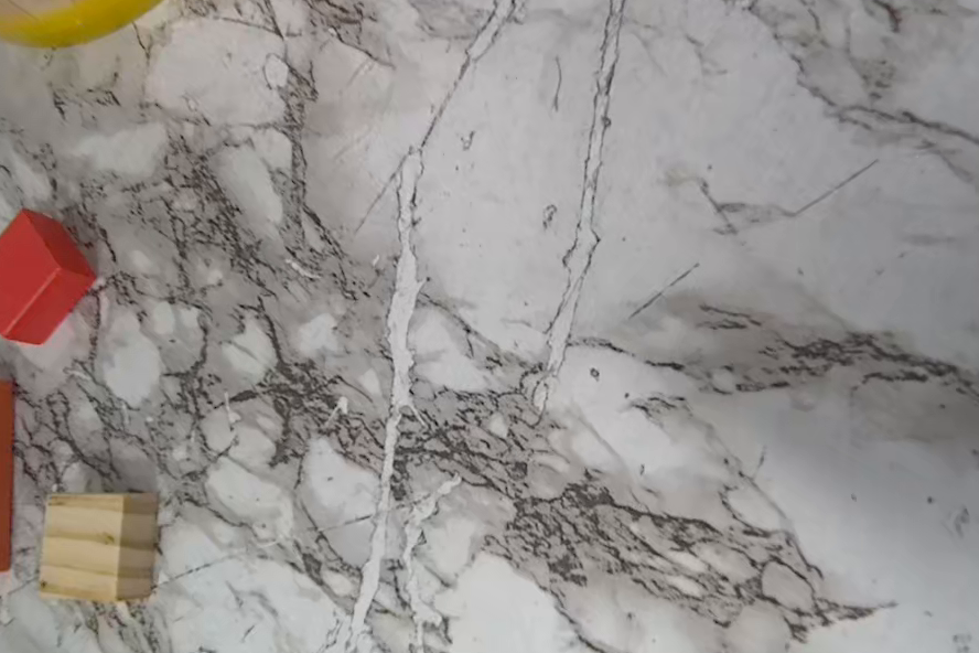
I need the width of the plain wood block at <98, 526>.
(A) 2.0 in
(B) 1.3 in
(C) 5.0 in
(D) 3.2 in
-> B
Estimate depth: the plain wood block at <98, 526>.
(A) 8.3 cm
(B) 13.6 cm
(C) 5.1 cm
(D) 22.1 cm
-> D
